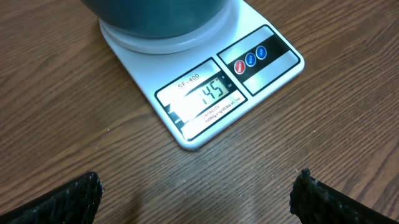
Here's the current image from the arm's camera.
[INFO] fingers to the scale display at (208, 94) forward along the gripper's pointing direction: 103 millimetres
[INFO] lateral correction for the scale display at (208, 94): right: 8 millimetres
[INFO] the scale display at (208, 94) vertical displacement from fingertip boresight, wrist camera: up: 6 millimetres
